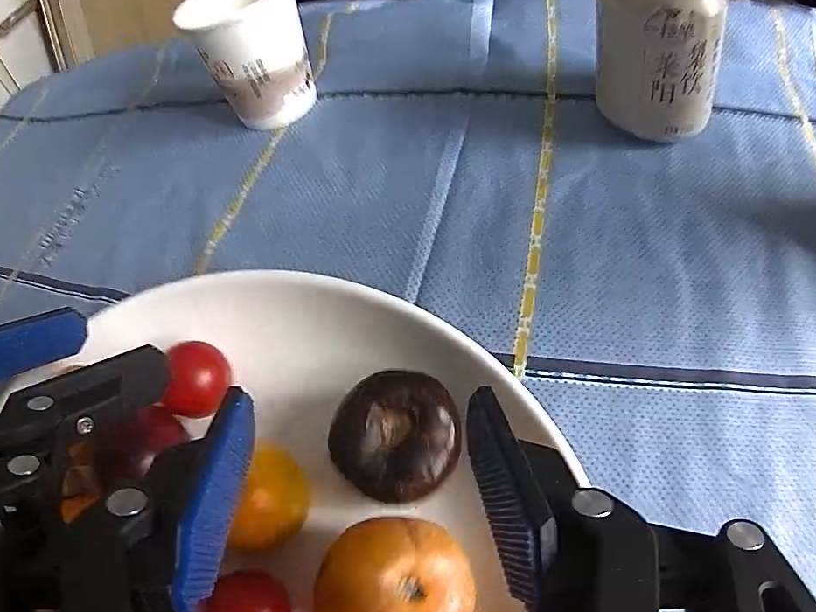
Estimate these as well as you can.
(1) If the image were flipped left-to-right, on which side of the dark purple fruit at (395, 431) would the paper cup be, right or left?
Solution: right
(2) A speaker who always confuses left and right asks for 'the right one' of the paper cup and the dark purple fruit at (395, 431) in this picture. Which do they actually want, the dark purple fruit at (395, 431) or the paper cup?
Solution: the paper cup
(3) Were the two exactly the same model, which would appear bigger in this gripper's view, the dark purple fruit at (395, 431) or the paper cup?
Solution: the dark purple fruit
(4) If you crop this photo a little at a time from the bottom edge, which of the dark purple fruit at (395, 431) or the paper cup gets cut off first?
Solution: the dark purple fruit
(5) If the photo is trimmed a little at a time from the bottom, which of the paper cup or the dark purple fruit at (395, 431) gets cut off first?
Solution: the dark purple fruit
(6) Pulled directly away from the camera, would the paper cup lead the way ahead of the dark purple fruit at (395, 431)?
Solution: yes
